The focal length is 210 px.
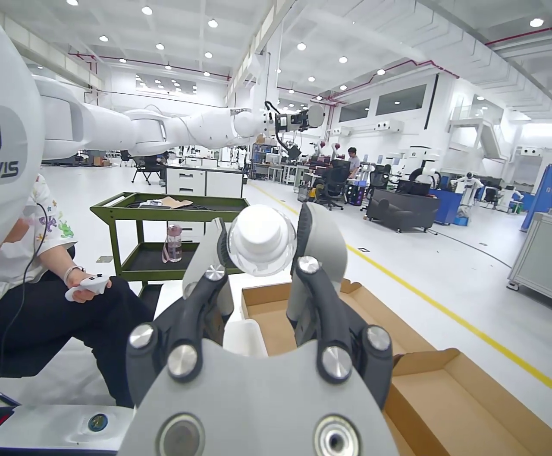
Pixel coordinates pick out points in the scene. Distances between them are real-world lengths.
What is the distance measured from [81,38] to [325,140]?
23.653 feet

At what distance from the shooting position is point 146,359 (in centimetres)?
6.1

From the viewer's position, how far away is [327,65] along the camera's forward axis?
17.074 feet

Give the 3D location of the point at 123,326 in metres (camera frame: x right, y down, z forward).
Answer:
(-0.454, 0.331, 0.610)

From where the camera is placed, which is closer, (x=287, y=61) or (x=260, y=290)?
(x=260, y=290)

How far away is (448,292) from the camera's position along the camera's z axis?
1819 mm

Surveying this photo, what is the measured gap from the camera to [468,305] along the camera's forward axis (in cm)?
165.2

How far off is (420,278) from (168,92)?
824.2cm

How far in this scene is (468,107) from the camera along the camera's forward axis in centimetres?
439.6

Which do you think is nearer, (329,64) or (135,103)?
(329,64)

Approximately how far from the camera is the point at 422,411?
324mm

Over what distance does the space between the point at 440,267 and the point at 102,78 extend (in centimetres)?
975.5

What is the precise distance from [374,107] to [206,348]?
7.792m

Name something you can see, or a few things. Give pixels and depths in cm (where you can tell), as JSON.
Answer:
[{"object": "clear wrap", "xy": [261, 241]}, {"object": "green cart", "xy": [173, 202], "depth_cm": 113.1}]

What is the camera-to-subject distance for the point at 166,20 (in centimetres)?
413.5

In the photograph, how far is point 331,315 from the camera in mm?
71

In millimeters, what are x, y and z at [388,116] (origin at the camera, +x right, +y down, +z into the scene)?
(3465, -3000, 5882)

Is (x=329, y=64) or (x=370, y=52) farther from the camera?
(x=329, y=64)
